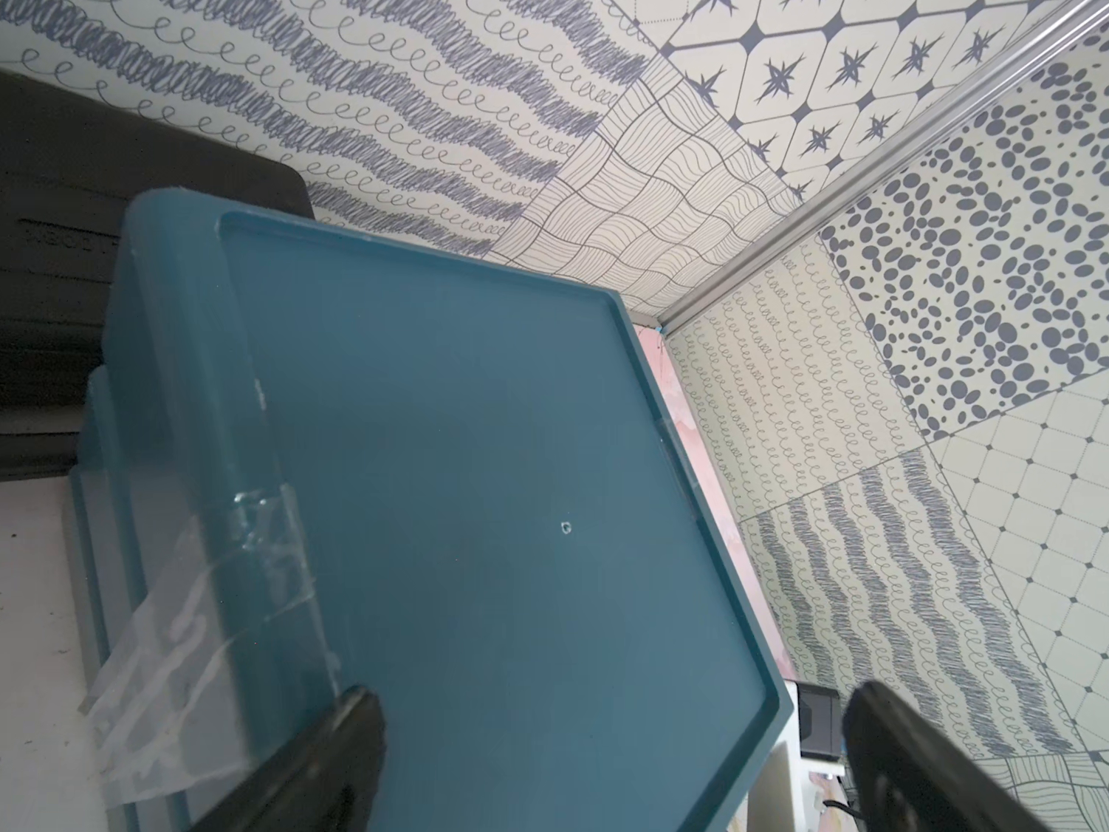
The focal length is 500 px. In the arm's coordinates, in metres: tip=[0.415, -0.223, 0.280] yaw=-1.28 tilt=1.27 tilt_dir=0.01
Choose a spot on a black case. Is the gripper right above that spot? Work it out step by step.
Black case: pixel (37, 161)
Going straight down, the gripper lands at: (496, 745)
Offset right in the image ≈ -0.203 m
Offset up in the image ≈ 0.221 m
Image right, in the arm's axes = (cos(yaw), sin(yaw)) = (cos(-1.28), sin(-1.28)) = (0.287, -0.958)
Image up, in the arm's axes = (-sin(yaw), cos(yaw)) = (0.958, 0.287)
Move = offset right * image right + offset up * image up = -0.203 * (0.287, -0.958) + 0.221 * (0.958, 0.287) = (0.153, 0.258) m
New position = tip + move = (0.415, -0.223) + (0.153, 0.258) = (0.568, 0.035) m
Length of the move = sqrt(0.153^2 + 0.258^2) = 0.300 m
Lined up (within 0.02 m)? 0.300 >= 0.02, so no
